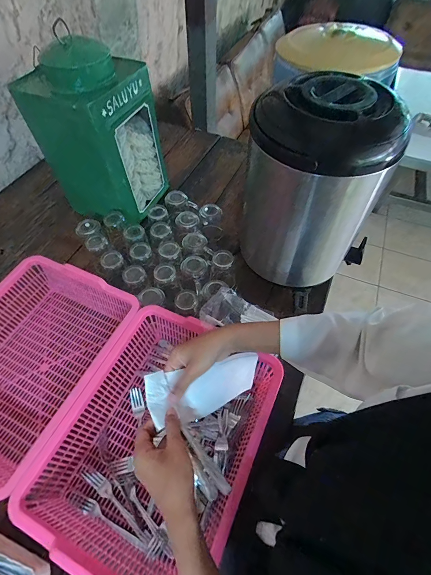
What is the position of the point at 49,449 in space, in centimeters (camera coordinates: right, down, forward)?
(-28.9, 28.1, 50.7)

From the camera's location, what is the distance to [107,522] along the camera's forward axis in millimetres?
483

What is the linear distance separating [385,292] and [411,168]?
0.661 metres

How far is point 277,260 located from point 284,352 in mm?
235

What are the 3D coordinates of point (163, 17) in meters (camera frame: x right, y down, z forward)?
(-0.242, -1.263, 1.363)

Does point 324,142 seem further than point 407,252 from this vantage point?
No

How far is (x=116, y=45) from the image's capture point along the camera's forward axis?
1.132m

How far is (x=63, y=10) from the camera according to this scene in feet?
3.063

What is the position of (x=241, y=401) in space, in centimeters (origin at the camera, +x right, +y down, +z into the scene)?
(5.3, 22.9, 58.6)

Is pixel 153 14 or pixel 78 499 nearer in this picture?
pixel 78 499

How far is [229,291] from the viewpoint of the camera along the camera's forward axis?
0.550m

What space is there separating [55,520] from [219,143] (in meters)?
1.137

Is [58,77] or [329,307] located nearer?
[58,77]

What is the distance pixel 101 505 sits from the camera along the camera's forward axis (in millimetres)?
499

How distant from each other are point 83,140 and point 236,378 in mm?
620

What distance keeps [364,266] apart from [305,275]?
129.5 centimetres

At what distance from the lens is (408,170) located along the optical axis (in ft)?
5.089

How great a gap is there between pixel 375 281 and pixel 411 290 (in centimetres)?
19.1

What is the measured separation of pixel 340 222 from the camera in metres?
0.511

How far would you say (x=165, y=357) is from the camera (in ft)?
2.132

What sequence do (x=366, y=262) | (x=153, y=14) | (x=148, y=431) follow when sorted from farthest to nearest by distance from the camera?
(x=366, y=262) > (x=153, y=14) > (x=148, y=431)

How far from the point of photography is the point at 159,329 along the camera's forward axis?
644mm

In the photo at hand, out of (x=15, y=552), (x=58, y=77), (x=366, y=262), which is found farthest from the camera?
(x=366, y=262)
